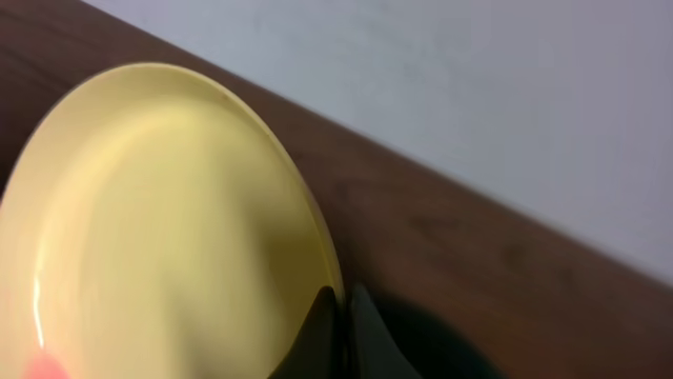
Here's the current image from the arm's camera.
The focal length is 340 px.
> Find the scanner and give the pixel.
Can't see any scanner
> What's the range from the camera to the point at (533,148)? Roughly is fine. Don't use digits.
Forty-two centimetres
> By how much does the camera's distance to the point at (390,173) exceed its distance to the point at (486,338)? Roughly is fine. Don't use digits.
Ten centimetres
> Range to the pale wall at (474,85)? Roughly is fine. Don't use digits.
Thirty-eight centimetres
